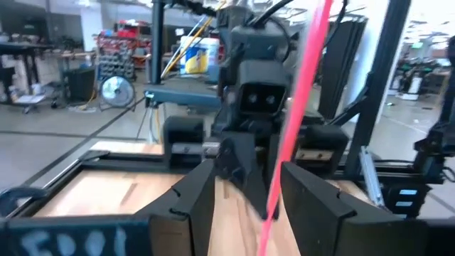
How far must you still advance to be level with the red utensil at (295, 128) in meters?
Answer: 0.022 m.
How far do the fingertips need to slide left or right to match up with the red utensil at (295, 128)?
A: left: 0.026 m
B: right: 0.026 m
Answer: B
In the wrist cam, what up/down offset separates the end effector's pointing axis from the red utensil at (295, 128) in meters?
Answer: Up: 0.013 m.
